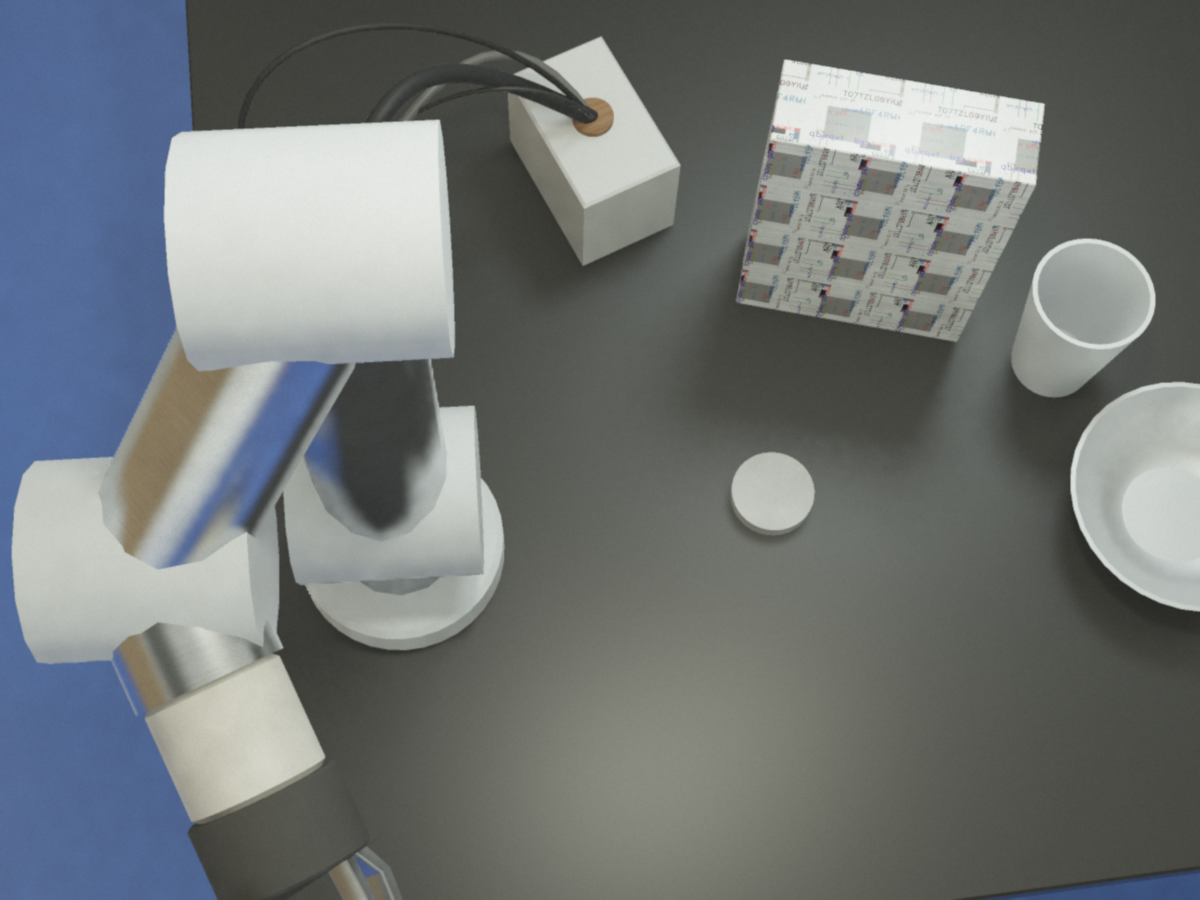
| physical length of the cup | 114 mm. |
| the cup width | 79 mm. |
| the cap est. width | 56 mm. |
